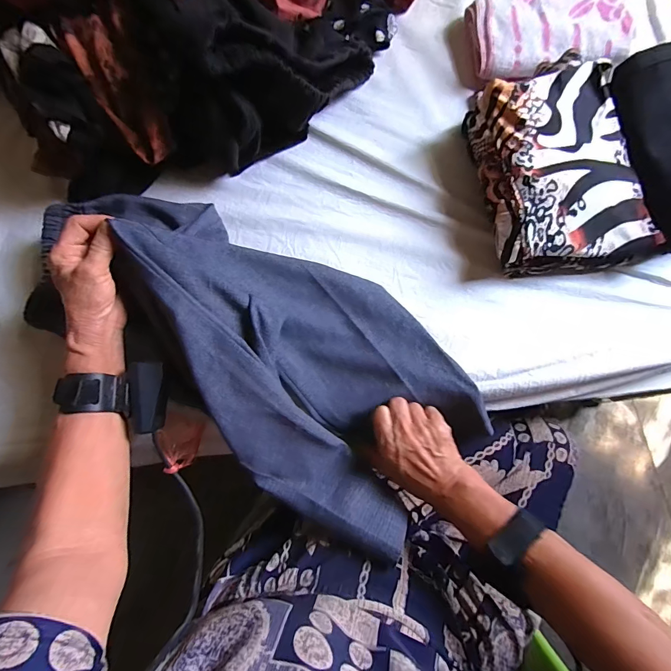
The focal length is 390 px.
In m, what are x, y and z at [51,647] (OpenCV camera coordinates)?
(-0.172, 0.189, 0.233)

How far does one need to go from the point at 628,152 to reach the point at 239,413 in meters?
0.53

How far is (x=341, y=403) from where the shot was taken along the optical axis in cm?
45.5

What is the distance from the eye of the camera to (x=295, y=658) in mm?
247

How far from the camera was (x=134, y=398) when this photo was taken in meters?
0.38

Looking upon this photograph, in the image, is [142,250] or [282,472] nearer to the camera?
[142,250]

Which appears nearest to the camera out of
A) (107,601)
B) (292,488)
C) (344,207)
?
(107,601)

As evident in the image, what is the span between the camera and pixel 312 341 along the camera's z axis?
17.94 inches

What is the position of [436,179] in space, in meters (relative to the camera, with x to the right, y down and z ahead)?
(0.135, -0.209, 0.516)

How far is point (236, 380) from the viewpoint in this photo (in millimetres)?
382

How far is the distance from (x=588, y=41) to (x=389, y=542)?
26.49 inches

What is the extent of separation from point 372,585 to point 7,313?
54.7cm

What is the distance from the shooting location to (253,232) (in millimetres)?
514

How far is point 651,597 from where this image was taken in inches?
35.30

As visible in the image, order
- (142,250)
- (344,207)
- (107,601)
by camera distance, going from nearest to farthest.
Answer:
(107,601), (142,250), (344,207)

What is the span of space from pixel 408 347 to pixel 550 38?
18.46 inches

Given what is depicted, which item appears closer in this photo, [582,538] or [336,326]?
[336,326]

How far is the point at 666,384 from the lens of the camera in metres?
0.50

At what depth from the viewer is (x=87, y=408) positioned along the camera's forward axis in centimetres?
35.4

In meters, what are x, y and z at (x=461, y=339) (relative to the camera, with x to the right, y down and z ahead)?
(0.153, 0.005, 0.467)

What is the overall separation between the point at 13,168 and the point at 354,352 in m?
0.57

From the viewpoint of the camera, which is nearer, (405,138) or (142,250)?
(142,250)

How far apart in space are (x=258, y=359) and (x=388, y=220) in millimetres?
256
